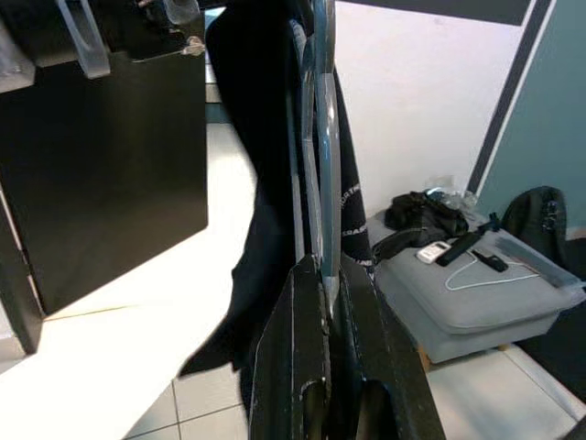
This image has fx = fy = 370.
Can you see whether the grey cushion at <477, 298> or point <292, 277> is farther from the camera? the grey cushion at <477, 298>
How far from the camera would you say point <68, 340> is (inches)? 42.9 in
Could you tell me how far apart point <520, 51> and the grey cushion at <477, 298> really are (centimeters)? 81.1 cm
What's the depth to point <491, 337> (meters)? 1.006 m
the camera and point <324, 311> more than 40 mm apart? yes
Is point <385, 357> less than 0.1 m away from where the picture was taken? yes
